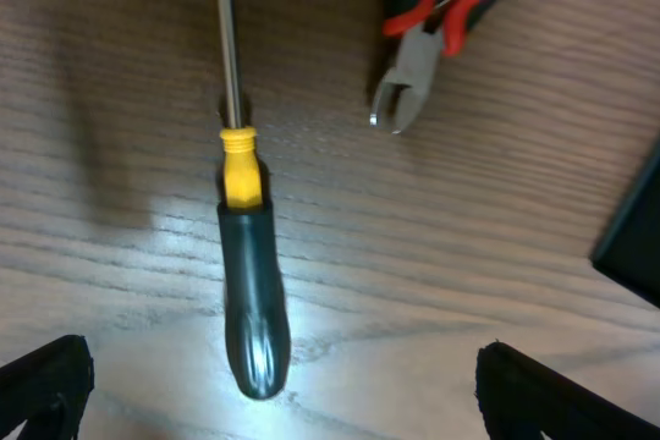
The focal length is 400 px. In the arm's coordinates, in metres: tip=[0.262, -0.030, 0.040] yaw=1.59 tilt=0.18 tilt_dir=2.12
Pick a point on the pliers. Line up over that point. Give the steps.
Pliers: at (432, 23)
Spot straight below the gripper: (265, 284)
Offset right in the picture ≈ 0.051 m
Offset up in the picture ≈ 0.079 m
Picture right, in the arm's axes = (cos(yaw), sin(yaw)) = (cos(1.59), sin(1.59)) = (-0.019, 1.000)
Picture up, in the arm's axes = (-sin(yaw), cos(yaw)) = (-1.000, -0.019)
Move = offset right × picture right + offset up × picture up = 0.051 × (-0.019, 1.000) + 0.079 × (-1.000, -0.019) = (-0.080, 0.049) m
New position = tip + move = (0.262, -0.030) + (-0.080, 0.049) = (0.182, 0.019) m
Distance to move = √((-0.080)² + 0.049²) = 0.094 m
Lined up before moving (within 0.02 m)? 0.094 ≥ 0.02, so no
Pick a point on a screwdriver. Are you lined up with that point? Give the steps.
Screwdriver: at (254, 309)
Spot straight below the gripper: (265, 284)
Offset right in the picture ≈ -0.003 m
Offset up in the picture ≈ -0.009 m
Picture right, in the arm's axes = (cos(yaw), sin(yaw)) = (cos(1.59), sin(1.59)) = (-0.019, 1.000)
Picture up, in the arm's axes = (-sin(yaw), cos(yaw)) = (-1.000, -0.019)
Move = offset right × picture right + offset up × picture up = -0.003 × (-0.019, 1.000) + (-0.009) × (-1.000, -0.019) = (0.009, -0.003) m
New position = tip + move = (0.262, -0.030) + (0.009, -0.003) = (0.271, -0.033) m
Distance to move = √(0.009² + (-0.003)²) = 0.009 m
Lined up (within 0.02 m)? 0.009 < 0.02, so yes
